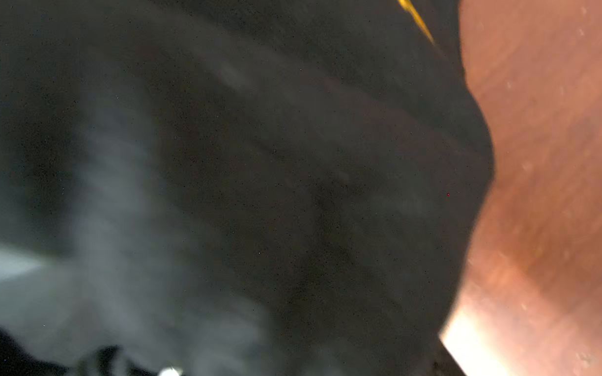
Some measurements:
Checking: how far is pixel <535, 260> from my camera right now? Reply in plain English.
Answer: Roughly 12.6cm.
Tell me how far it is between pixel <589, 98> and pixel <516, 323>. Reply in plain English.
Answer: roughly 8.5cm
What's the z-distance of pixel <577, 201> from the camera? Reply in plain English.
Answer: Around 11.7cm.
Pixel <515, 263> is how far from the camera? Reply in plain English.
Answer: It's about 13.0cm away.
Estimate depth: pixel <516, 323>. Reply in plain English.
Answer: Its depth is about 13.1cm.
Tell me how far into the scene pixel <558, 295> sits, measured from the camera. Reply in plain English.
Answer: Estimated at 12.4cm.
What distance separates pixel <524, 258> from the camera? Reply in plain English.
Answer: Somewhere near 12.8cm.
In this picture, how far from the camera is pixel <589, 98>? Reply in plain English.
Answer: Somewhere near 11.2cm.
